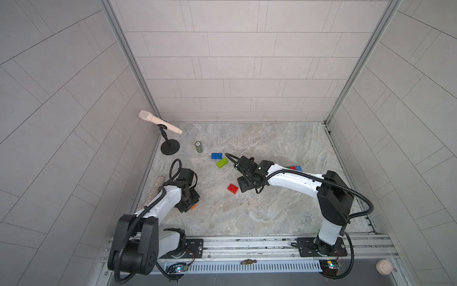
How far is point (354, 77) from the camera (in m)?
0.95
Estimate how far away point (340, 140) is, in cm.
110.6
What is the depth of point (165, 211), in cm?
51.5
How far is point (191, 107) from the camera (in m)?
1.15
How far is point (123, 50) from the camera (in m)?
0.84
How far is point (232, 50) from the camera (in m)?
0.89
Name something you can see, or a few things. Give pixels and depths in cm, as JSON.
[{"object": "beige microphone", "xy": [146, 115], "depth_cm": 84.3}, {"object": "green battery cell", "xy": [198, 145], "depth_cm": 101.1}, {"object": "aluminium rail frame", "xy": [222, 254], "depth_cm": 72.4}, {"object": "brass fitting", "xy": [248, 262], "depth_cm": 69.6}, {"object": "black microphone stand", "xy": [170, 147], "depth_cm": 105.7}, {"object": "pink round knob", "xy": [384, 267], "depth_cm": 67.2}]
